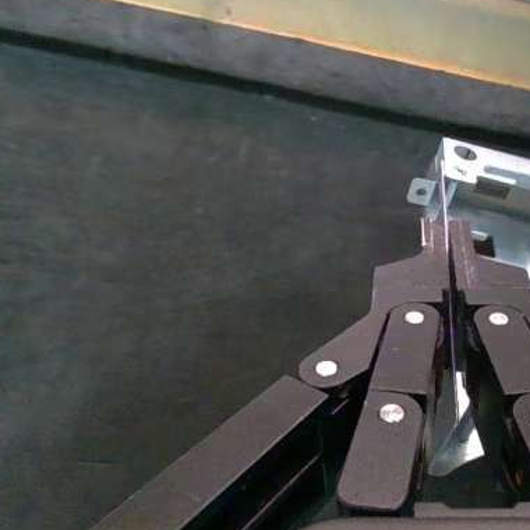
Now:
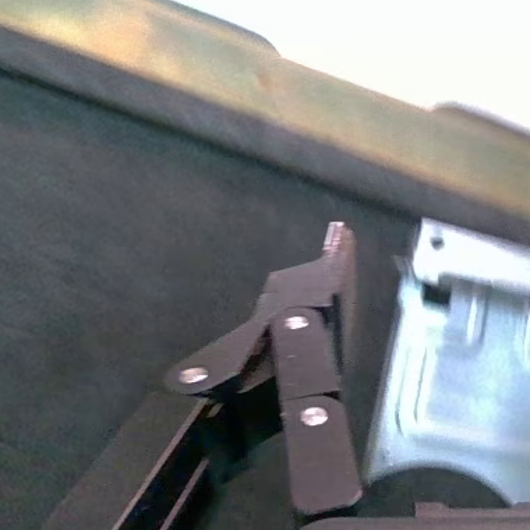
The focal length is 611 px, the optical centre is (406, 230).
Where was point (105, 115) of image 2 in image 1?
[11, 46]
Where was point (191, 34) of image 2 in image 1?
out of view
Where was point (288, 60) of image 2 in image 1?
out of view
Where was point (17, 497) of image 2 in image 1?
out of view
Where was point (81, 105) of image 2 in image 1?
out of view
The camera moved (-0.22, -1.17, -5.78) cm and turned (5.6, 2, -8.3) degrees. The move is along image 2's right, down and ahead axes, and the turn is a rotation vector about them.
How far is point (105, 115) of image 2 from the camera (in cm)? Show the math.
Same point in image 1: (11, 46)
Lens distortion: small
Corrected for the turn = (11, 46) rotated by (-5.6, -2, 8.3) degrees = (19, 50)
Disparity in x = 19 − 105 = -86 px
Pixels from centre = 19 − 406 = -387 px
Depth = (focal length × move right − pixels from centre × move ahead) / disparity = (611 × (-0.22) − (-387) × (-5.78)) / (-86) = (-134.42 − 2236.86) / (-86) = -2371.28 / (-86) = 27.6 cm
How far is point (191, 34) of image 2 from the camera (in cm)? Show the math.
Same point in image 1: out of view, so can't triangulate
Depth ≈ 29.5 cm
